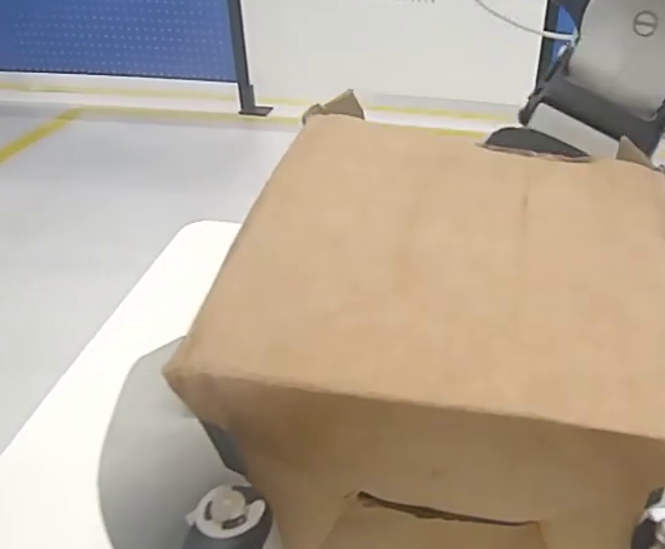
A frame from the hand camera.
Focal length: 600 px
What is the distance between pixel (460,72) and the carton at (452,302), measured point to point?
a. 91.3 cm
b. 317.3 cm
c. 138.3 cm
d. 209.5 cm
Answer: b.
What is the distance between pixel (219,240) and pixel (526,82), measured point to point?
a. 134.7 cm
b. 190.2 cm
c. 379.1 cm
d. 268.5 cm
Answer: d.
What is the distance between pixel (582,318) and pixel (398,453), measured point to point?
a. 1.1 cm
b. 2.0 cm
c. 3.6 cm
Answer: c.
